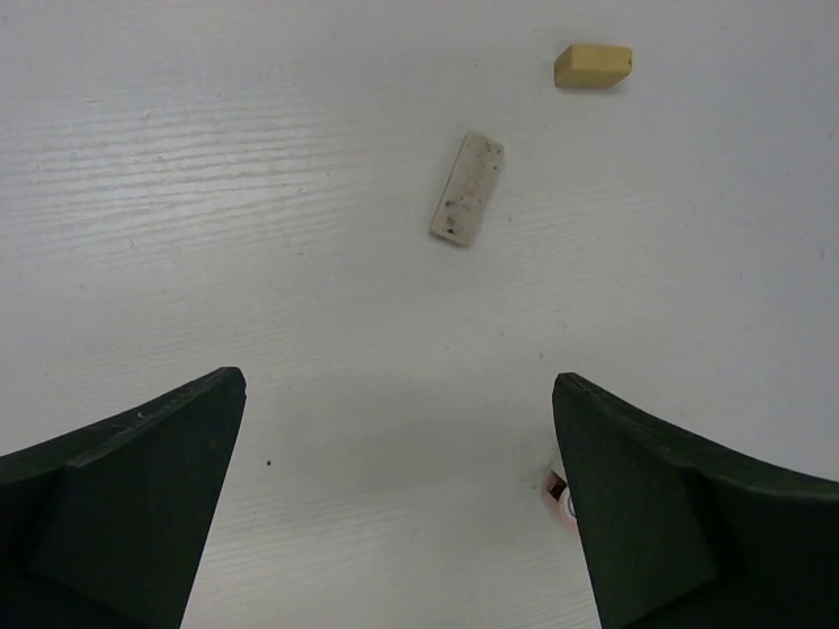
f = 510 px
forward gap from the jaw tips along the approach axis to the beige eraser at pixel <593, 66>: 6.8 in.
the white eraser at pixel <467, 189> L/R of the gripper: Right.
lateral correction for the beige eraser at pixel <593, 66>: Right.
